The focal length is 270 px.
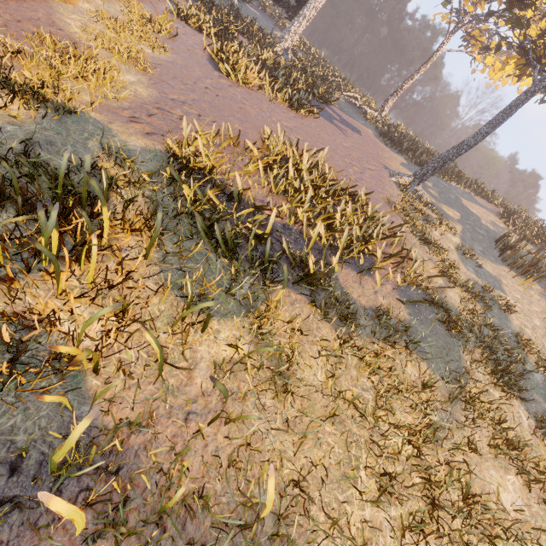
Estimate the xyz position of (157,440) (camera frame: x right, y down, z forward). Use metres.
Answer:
(-1.20, 1.75, 2.84)

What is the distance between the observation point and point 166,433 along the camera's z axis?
9.59 feet

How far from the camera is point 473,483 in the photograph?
449 cm

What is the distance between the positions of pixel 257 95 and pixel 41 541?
15119 millimetres

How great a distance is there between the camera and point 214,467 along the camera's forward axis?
294 cm

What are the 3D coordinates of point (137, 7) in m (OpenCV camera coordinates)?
(-6.51, -12.79, 13.14)

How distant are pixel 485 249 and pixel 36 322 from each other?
17921 millimetres

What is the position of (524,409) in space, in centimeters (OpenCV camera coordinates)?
(603, 328, 655)

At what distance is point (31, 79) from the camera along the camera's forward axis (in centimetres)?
587

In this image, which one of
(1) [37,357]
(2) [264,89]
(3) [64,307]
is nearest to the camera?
(1) [37,357]

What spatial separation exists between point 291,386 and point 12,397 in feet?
9.81

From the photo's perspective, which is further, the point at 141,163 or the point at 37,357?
the point at 141,163

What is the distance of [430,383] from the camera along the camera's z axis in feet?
17.4

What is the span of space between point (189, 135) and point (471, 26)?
114 feet

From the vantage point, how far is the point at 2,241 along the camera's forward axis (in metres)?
3.26

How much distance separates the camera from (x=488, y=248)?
48.0ft

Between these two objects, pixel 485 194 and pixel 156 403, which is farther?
pixel 485 194

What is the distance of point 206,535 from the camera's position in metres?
2.57

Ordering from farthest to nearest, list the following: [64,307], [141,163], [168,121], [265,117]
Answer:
[265,117] → [168,121] → [141,163] → [64,307]

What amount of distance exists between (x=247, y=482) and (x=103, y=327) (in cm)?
237

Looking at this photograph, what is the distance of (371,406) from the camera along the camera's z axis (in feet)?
14.9

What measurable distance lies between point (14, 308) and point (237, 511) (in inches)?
120

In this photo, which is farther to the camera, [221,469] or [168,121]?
[168,121]
